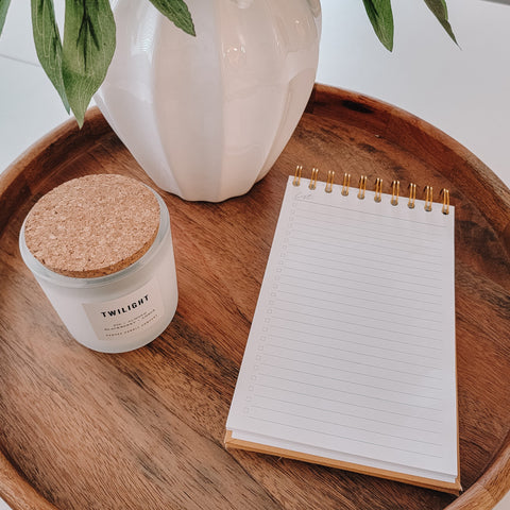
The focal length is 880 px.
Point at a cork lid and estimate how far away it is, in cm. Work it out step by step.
Location: (92, 225)
Endpoints: (26, 242), (158, 208)
Size in pixels = sqrt((158 - 26)^2 + (242 - 208)^2) = 136 px
Physical size ≈ 8.5 cm
Distance = focal length * physical size / size in pixels = 880 * 8.5 / 136 = 55.0 cm
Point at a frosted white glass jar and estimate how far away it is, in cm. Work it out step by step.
Location: (115, 294)
Endpoints: (53, 305), (176, 284)
Size in pixels = sqrt((176 - 53)^2 + (305 - 284)^2) = 125 px
Physical size ≈ 8.1 cm
Distance = focal length * physical size / size in pixels = 880 * 8.1 / 125 = 57.0 cm
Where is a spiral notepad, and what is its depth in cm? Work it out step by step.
Location: (356, 335)
Endpoints: (353, 469), (359, 179)
Size in pixels = sqrt((359 - 353)^2 + (469 - 179)^2) = 290 px
Physical size ≈ 20.1 cm
Distance = focal length * physical size / size in pixels = 880 * 20.1 / 290 = 61.0 cm
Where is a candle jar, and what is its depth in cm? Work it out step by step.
Location: (104, 259)
Endpoints: (70, 181), (138, 346)
Size in pixels = sqrt((138 - 70)^2 + (346 - 181)^2) = 178 px
Physical size ≈ 11.3 cm
Distance = focal length * physical size / size in pixels = 880 * 11.3 / 178 = 55.9 cm
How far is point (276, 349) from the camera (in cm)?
60.5
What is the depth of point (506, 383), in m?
0.61
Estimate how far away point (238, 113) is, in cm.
59.1
